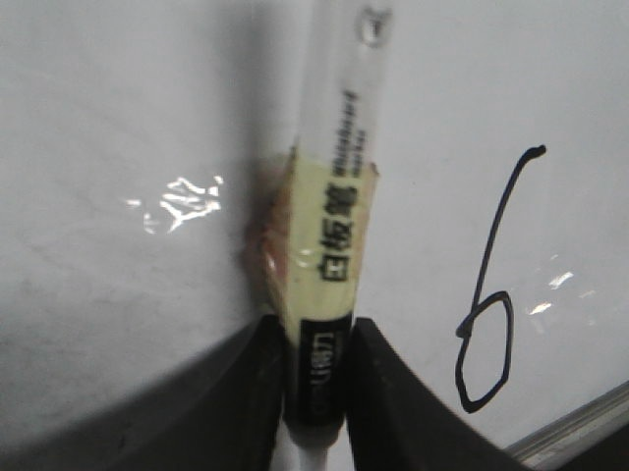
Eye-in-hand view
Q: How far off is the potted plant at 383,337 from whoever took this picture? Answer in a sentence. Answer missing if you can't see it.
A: missing
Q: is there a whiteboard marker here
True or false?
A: True
